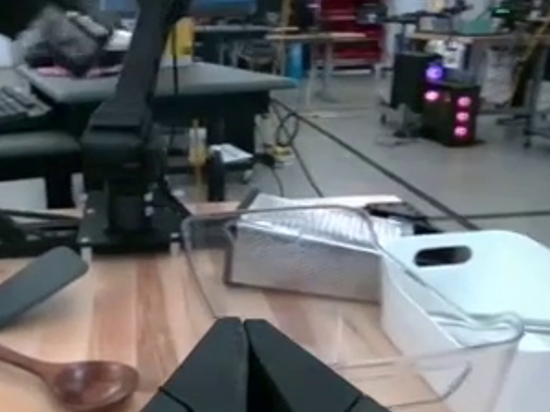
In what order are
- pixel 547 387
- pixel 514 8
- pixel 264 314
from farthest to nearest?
pixel 514 8
pixel 264 314
pixel 547 387

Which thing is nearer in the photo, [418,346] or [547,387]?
[547,387]

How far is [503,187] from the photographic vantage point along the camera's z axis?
4.01 m

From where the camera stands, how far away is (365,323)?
57.7 cm

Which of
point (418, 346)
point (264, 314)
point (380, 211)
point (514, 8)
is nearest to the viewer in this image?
point (418, 346)

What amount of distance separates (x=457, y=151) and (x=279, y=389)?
502.0 centimetres

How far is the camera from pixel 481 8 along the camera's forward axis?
196.46 inches

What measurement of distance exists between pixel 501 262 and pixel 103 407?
1.253 feet

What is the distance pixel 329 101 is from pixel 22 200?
15.883 feet

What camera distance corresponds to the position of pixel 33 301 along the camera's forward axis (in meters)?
0.54

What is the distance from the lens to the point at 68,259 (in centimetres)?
58.1

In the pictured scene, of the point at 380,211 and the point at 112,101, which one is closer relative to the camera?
the point at 112,101

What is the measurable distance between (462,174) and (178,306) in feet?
12.88

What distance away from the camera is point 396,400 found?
0.46 meters

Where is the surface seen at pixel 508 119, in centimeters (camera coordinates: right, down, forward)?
(190.7, -70.4, 531.0)

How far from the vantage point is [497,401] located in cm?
40.7

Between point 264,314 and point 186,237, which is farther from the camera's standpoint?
point 186,237

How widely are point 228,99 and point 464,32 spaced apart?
4180 millimetres

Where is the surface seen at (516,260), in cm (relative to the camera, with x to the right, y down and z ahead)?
(21.5, 5.1, 57.3)

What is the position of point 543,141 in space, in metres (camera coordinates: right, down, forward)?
(2.126, -0.504, 5.172)

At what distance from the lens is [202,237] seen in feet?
2.33

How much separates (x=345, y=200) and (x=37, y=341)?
1.720 ft

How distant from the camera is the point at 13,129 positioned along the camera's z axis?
103.3 centimetres
